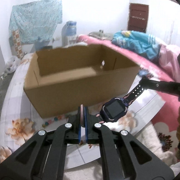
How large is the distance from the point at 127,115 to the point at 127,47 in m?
0.664

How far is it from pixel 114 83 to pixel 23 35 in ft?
7.277

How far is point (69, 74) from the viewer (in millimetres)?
338

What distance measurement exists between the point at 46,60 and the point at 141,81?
337mm

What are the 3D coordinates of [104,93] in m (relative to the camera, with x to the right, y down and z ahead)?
(0.039, 0.009, 0.225)

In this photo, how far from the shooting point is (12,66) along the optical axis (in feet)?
3.419

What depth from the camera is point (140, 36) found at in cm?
61.6

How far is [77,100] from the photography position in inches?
7.65

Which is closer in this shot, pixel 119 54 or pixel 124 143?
pixel 124 143

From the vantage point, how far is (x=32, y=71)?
178 mm

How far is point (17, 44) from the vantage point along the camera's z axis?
1120 millimetres

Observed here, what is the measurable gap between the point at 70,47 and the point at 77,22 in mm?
1989

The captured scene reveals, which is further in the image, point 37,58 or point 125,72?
point 37,58

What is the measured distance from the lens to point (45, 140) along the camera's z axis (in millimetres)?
56

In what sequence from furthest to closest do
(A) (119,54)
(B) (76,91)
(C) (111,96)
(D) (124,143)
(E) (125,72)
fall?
1. (A) (119,54)
2. (C) (111,96)
3. (E) (125,72)
4. (B) (76,91)
5. (D) (124,143)

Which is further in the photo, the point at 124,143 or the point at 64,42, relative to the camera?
the point at 64,42

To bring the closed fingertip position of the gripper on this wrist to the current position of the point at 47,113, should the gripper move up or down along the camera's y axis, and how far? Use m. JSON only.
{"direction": "down", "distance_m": 0.026}

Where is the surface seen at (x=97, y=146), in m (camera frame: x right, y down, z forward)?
(0.020, 0.127, 0.162)

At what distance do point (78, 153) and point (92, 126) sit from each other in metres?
0.122

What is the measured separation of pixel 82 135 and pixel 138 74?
0.374m

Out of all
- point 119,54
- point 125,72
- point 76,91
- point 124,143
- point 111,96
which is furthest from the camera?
point 119,54

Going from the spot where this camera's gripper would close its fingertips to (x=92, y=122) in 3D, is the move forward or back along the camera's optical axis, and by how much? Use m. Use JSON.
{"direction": "back", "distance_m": 0.044}

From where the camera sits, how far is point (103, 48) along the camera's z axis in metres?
0.346

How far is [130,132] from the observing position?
0.620 feet

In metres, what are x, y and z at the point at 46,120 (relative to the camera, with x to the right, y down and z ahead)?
(-0.111, 0.081, 0.191)

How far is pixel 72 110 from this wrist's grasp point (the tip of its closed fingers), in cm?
9.5

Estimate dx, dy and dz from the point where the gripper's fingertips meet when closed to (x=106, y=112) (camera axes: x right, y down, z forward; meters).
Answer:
(0.041, 0.009, 0.018)
